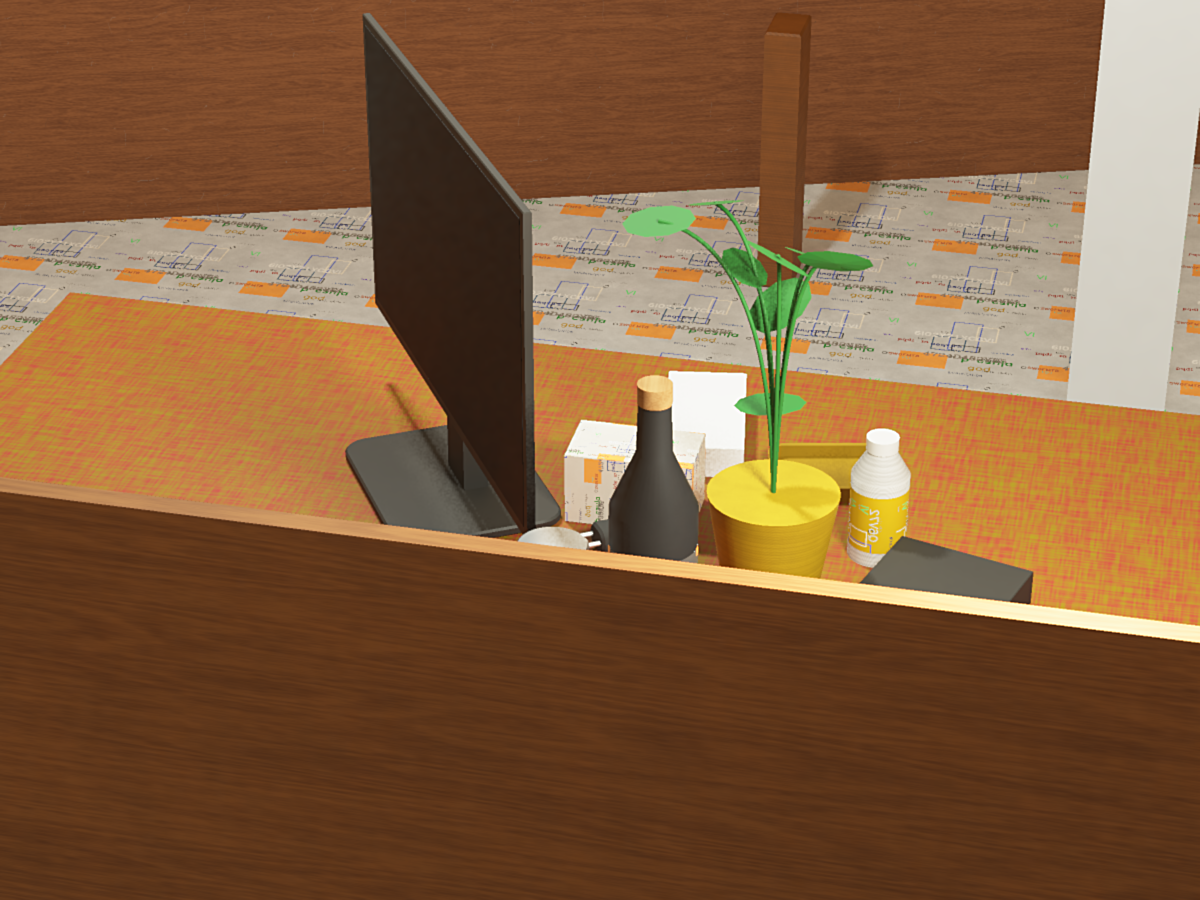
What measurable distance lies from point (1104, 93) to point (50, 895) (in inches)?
79.52

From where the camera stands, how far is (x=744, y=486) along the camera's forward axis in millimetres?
2426

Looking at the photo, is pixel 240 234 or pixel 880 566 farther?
pixel 240 234

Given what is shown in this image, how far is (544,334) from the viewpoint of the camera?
491.6cm

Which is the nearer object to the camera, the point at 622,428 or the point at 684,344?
the point at 622,428

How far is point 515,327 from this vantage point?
90.91 inches

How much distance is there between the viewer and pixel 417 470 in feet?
8.703

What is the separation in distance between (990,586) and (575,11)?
3.056 meters

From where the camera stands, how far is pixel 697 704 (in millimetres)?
1901

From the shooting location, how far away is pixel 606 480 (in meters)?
2.553

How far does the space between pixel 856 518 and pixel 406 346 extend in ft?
1.690

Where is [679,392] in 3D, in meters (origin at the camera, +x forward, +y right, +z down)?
(2.748, 0.082, -0.059)

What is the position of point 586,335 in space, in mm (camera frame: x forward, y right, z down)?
(4913, -25, -211)

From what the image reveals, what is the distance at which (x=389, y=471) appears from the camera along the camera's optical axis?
8.697 feet

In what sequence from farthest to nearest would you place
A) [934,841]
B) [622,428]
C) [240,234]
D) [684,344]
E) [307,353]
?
[240,234] → [684,344] → [307,353] → [622,428] → [934,841]

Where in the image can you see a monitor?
(449, 315)

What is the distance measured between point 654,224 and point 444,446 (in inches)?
17.84

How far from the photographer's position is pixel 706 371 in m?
2.863
